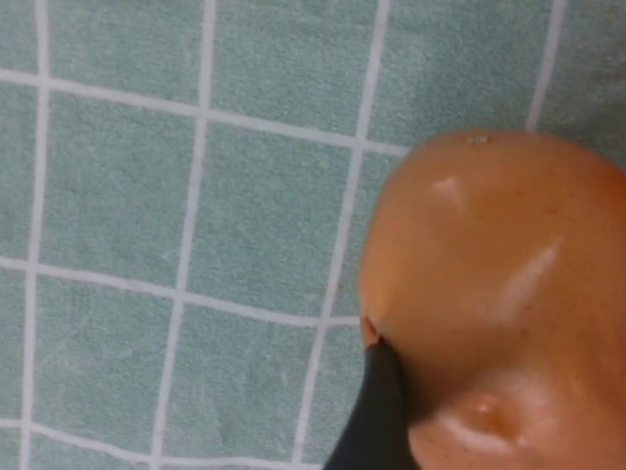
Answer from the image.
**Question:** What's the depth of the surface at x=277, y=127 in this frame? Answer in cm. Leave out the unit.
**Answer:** 15.3

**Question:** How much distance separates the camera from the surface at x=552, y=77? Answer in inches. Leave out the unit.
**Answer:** 5.9

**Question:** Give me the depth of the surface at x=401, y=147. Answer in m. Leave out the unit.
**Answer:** 0.153

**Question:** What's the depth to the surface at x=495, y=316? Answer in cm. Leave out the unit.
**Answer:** 9.6

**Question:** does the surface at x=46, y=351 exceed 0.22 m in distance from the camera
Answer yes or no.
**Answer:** No

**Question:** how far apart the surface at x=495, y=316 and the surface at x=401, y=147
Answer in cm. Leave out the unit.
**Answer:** 6.8

